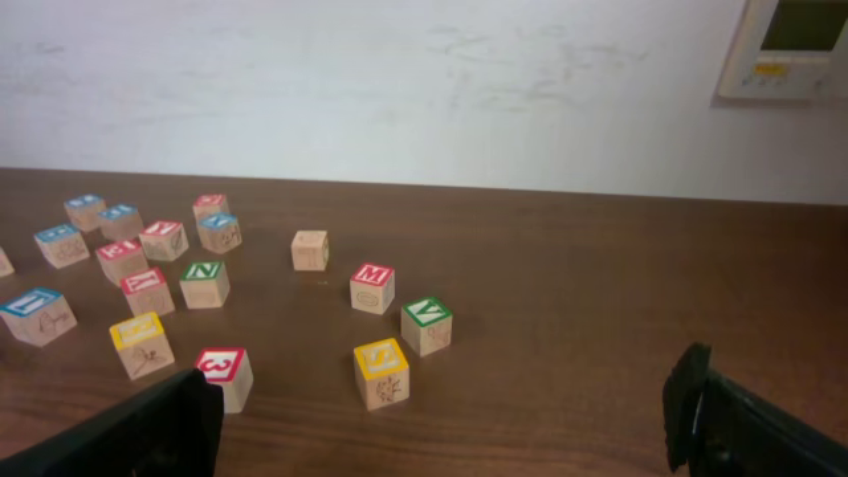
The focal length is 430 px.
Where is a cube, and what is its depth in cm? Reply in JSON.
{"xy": [139, 339], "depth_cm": 30.1}
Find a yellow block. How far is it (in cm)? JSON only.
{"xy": [380, 359], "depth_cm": 28.9}
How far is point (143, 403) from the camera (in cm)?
7.1
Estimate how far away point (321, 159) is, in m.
0.616
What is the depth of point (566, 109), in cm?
55.8
